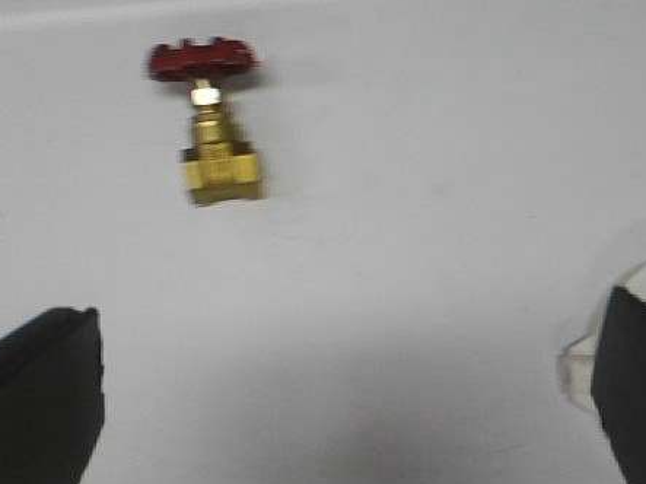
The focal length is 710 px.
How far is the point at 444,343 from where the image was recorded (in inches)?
13.31

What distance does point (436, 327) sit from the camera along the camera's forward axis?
339mm

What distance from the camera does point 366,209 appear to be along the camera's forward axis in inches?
13.74

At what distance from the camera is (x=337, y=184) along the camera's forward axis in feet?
1.151

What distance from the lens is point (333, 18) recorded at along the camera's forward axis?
366 mm

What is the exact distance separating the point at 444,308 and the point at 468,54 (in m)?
0.133

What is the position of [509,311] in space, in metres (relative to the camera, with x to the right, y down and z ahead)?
(0.089, 0.033, 0.342)

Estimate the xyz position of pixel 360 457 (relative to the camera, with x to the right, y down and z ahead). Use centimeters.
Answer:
(1.7, 9.5, 32.8)

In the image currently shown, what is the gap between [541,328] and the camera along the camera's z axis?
13.39 inches

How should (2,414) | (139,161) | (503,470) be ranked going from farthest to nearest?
(139,161)
(503,470)
(2,414)

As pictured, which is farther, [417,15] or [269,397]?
[417,15]

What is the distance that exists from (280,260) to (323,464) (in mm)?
93

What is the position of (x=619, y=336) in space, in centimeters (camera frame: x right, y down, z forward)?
(4.1, 1.3, 9.8)

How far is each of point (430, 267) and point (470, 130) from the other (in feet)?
0.243

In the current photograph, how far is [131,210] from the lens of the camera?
13.59 inches

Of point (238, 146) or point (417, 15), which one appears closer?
point (238, 146)

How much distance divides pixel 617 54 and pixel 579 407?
7.16 inches

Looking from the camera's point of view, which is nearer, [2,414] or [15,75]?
[2,414]

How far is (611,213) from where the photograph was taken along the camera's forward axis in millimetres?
352

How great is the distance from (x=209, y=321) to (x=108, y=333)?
0.045 meters

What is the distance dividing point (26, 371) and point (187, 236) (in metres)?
0.262

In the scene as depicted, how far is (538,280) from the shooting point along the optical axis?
34.4cm

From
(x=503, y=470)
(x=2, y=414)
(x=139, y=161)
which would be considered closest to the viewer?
(x=2, y=414)
